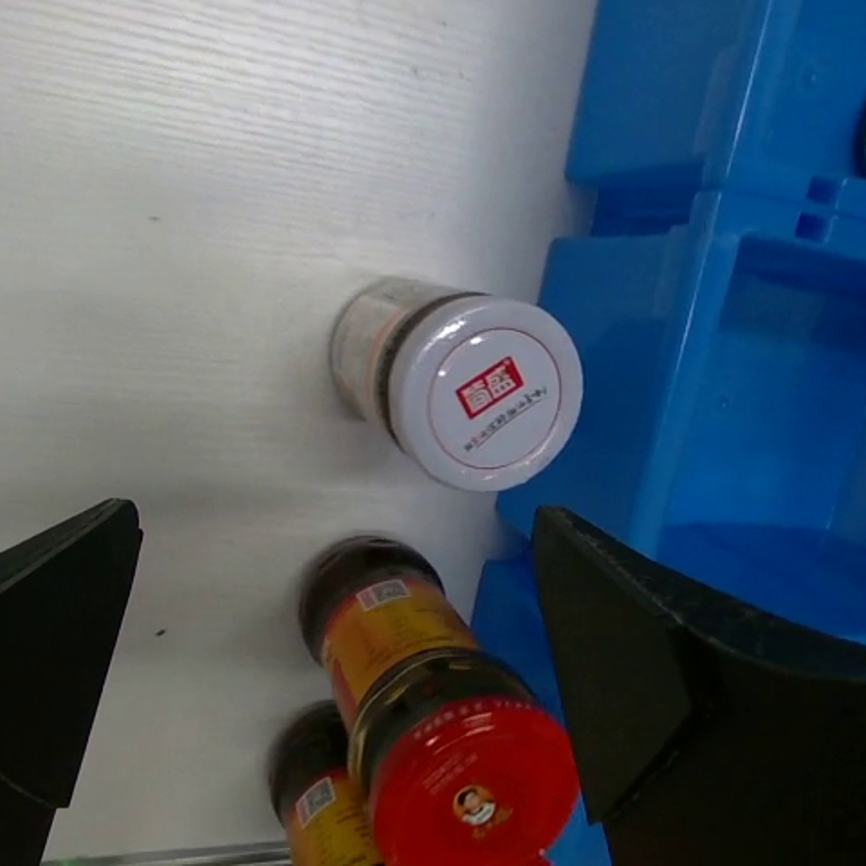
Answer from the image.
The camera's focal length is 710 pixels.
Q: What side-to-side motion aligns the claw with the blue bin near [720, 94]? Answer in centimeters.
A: 10.8 cm right, more or less.
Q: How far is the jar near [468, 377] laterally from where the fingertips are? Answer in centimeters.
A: From here, 3.8 cm right.
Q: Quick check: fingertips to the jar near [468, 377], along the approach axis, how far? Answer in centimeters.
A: 6.7 cm or so.
